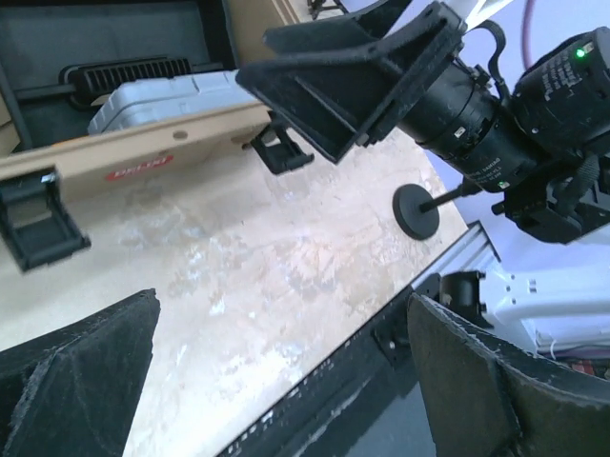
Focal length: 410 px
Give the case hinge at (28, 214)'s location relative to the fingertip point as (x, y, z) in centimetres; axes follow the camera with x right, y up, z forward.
(-21.0, 3.8, 17.1)

